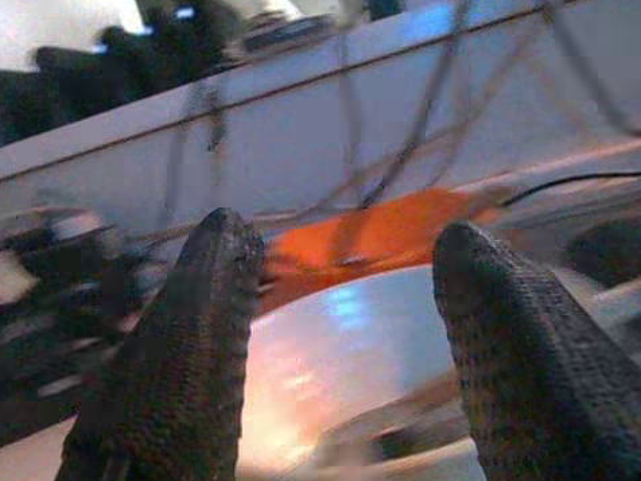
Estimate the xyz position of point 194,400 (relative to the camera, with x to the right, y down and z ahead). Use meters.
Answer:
(-0.014, 0.018, 0.061)

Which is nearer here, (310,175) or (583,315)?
(583,315)

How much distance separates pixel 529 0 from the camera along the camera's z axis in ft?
1.693

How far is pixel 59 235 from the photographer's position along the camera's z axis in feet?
1.891

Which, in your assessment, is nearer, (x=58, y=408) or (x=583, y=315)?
(x=583, y=315)

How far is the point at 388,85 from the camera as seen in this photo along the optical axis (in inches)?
22.31

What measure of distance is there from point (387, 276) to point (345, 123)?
34.8cm

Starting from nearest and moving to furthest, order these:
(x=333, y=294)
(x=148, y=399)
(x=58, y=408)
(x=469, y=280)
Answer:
(x=148, y=399), (x=469, y=280), (x=333, y=294), (x=58, y=408)

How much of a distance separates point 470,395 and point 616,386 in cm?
2.5

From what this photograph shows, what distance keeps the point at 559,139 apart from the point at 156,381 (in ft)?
1.915

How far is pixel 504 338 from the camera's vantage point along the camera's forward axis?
7.1 centimetres

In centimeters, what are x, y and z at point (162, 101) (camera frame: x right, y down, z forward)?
(-17.7, -15.5, 59.4)

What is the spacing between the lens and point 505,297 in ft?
0.240

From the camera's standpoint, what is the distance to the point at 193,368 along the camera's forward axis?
64mm

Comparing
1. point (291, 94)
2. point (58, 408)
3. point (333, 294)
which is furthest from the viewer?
point (291, 94)

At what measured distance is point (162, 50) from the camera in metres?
0.637

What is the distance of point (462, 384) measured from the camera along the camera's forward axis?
0.285ft

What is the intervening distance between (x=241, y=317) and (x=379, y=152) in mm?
523

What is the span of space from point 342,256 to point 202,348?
15.46 inches

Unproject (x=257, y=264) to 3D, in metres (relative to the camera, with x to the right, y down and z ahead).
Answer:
(-0.011, 0.004, 0.097)

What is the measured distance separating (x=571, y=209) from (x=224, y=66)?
38.2cm

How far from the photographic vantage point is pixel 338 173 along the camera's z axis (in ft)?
1.963

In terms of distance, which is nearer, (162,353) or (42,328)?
(162,353)
